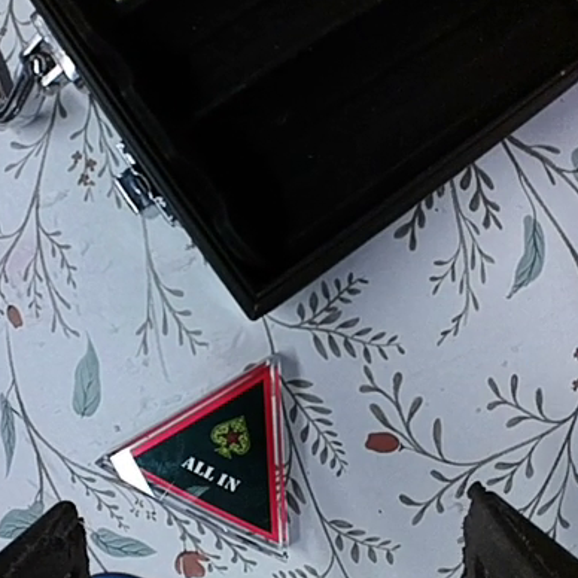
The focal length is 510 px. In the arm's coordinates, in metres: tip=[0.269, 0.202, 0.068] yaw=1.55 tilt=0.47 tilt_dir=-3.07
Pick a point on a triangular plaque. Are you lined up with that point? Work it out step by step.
Triangular plaque: pixel (212, 459)
Where the gripper would land: (283, 443)
Error right in the picture ~ -0.022 m
Error up in the picture ~ -0.005 m
Picture right, in the arm's axes = (cos(yaw), sin(yaw)) = (cos(1.55), sin(1.55)) = (0.021, 1.000)
Picture up, in the arm's axes = (-sin(yaw), cos(yaw)) = (-1.000, 0.021)
Move = error right * picture right + error up * picture up = -0.022 * (0.021, 1.000) + (-0.005) * (-1.000, 0.021) = (0.005, -0.022) m
Goal = tip + move = (0.269, 0.202) + (0.005, -0.022) = (0.274, 0.180) m
Length of the move = sqrt(0.005**2 + (-0.022)**2) = 0.023 m
Lined up (within 0.02 m)? 0.023 >= 0.02, so no
